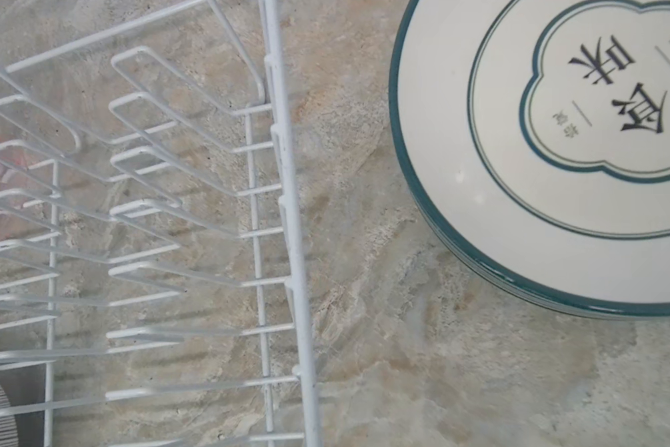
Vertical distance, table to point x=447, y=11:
3.4 cm.
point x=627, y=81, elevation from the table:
2.2 cm.
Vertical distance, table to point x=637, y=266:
3.3 cm.
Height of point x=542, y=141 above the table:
2.2 cm.
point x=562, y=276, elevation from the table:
3.9 cm.
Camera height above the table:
24.2 cm.
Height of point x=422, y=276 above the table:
0.0 cm.
